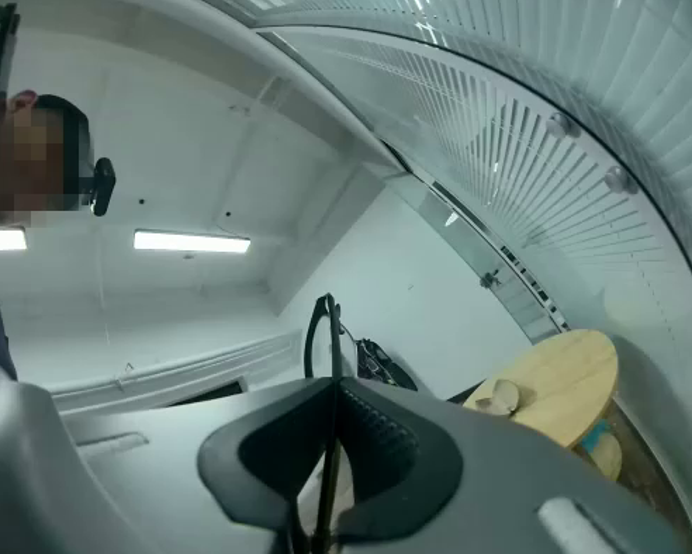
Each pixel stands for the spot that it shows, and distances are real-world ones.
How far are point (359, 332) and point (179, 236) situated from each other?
2.453m

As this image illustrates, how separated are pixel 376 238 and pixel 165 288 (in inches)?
128.43

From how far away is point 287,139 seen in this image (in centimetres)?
213.5

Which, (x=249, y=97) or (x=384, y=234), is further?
(x=384, y=234)

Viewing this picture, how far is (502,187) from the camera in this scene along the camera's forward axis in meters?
0.667

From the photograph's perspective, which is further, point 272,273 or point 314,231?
point 272,273

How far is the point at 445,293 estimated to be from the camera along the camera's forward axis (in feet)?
7.558

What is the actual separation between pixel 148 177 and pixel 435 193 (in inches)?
122.14

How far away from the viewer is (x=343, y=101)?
1.162 metres

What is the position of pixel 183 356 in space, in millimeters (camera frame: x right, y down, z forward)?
(-2187, 1088, 2340)

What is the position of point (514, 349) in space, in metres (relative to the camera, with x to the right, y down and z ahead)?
(1.801, 0.775, 1.888)

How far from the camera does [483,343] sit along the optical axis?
2071 millimetres

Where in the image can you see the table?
(574, 384)

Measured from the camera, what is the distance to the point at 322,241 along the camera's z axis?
3292 mm

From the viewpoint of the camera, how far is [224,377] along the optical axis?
104.44 inches

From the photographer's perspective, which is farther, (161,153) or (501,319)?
(501,319)

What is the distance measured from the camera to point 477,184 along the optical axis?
0.879 m

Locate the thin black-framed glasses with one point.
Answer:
[314, 342]

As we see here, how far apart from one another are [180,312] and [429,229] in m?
3.643
